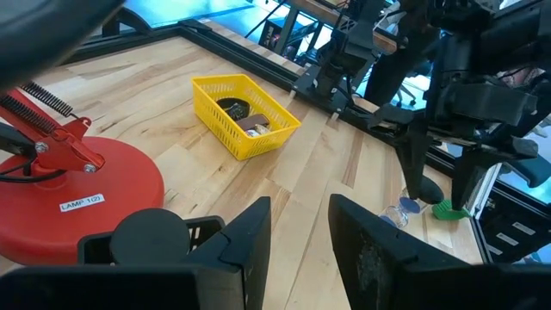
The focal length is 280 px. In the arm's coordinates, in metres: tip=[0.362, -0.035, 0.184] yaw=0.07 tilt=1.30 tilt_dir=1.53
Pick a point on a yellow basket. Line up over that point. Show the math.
Yellow basket: at (215, 87)
Spot straight below the gripper: below the picture
Offset right in the picture: about -0.071 m
Offset up in the picture: about 0.364 m
Picture right, in the arm's axes = (cos(yaw), sin(yaw)) = (cos(0.07), sin(0.07)) = (0.998, 0.070)
Picture up, in the arm's axes = (-sin(yaw), cos(yaw)) = (-0.070, 0.998)
Move = offset right * picture right + offset up * picture up = -0.071 * (0.998, 0.070) + 0.364 * (-0.070, 0.998) = (-0.096, 0.358) m
Goal = tip + move = (0.362, -0.035) + (-0.096, 0.358) = (0.266, 0.323) m
Length of the move = sqrt((-0.096)^2 + 0.358^2) = 0.371 m
Lined up already (within 0.02 m)? 0.371 >= 0.02, so no
